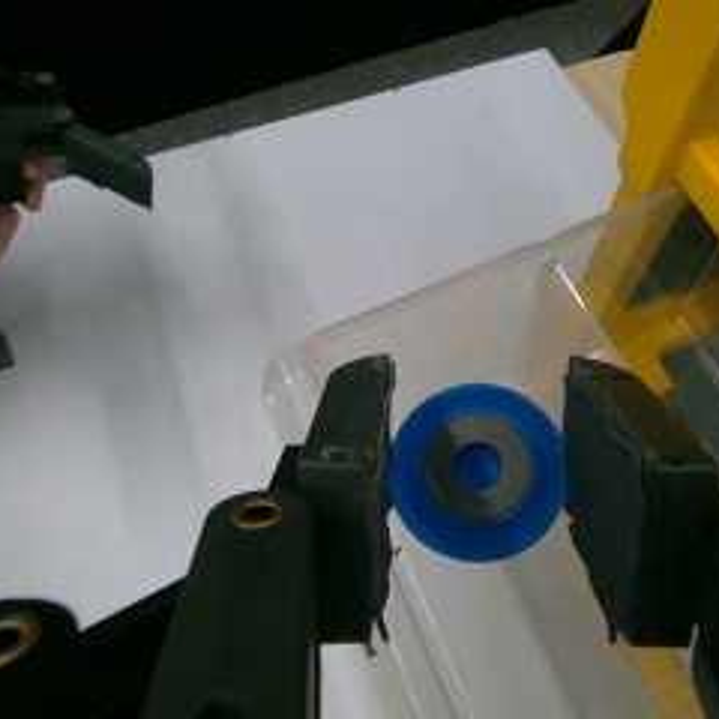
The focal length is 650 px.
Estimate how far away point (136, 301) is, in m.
0.390
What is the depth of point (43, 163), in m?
0.293
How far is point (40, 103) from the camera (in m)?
0.278
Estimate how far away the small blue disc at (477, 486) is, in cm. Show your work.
Physical span ≈ 2.4 cm
Edges: (477, 384), (477, 561)
Apparent span = 561 − 384 = 177 px
Distance = focal length × physical span ÷ apparent span = 650 × 2.4 ÷ 177 = 8.8 cm
